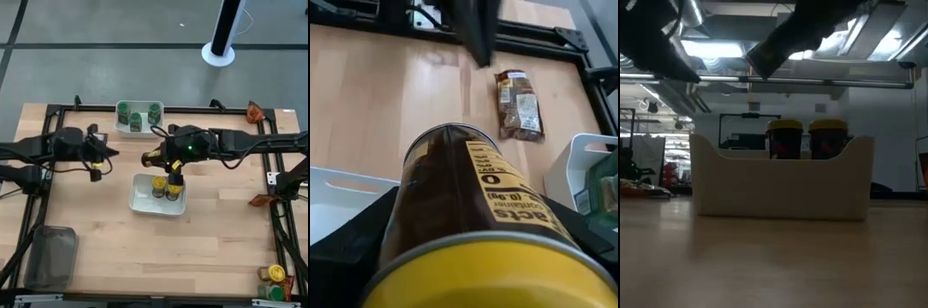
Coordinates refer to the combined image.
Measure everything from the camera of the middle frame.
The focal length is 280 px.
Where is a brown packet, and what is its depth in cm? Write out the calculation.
Location: (518, 102)
Opposite edges: (497, 108), (537, 104)
Size in pixels = √((537 − 497)² + (108 − 104)²) = 40 px
True size ≈ 6.4 cm
Distance from the camera = focal length × true size ÷ size in pixels = 280 × 6.4 ÷ 40 = 44.8 cm
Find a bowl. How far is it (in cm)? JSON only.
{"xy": [317, 205], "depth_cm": 32.5}
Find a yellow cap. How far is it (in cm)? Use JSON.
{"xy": [490, 278], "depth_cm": 4.5}
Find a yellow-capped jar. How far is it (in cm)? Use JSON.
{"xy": [471, 188], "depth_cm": 6.7}
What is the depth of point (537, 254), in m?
0.048
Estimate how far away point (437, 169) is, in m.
0.081
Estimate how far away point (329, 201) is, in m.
0.320
